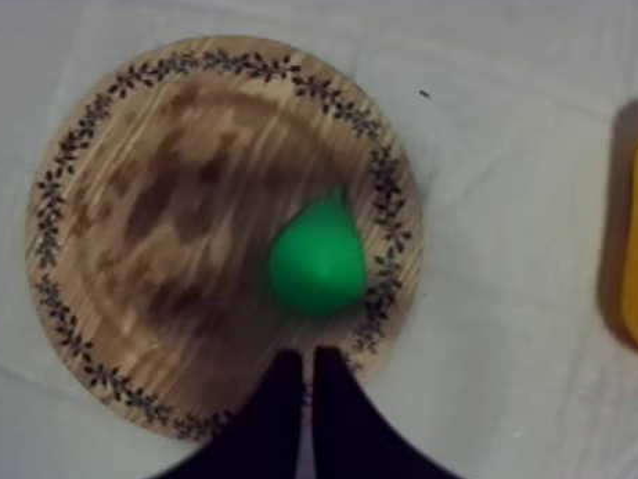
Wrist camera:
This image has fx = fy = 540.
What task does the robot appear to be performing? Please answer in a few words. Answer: Picking or placing an object
Tell me the distance from the camera to the pear at column 319, row 260. Answer: The range from the camera to the pear at column 319, row 260 is 328 millimetres.
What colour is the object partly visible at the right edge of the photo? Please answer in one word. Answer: Yellow
what is distance of the board at column 146, row 191 to the camera Answer: The camera sees the board at column 146, row 191 at a depth of 390 millimetres.
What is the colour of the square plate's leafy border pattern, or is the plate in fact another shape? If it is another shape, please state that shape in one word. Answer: Round
Q: distance between the board at column 146, row 191 and the pear at column 319, row 260? Answer: Between the board at column 146, row 191 and the pear at column 319, row 260, the distance is 152 millimetres.
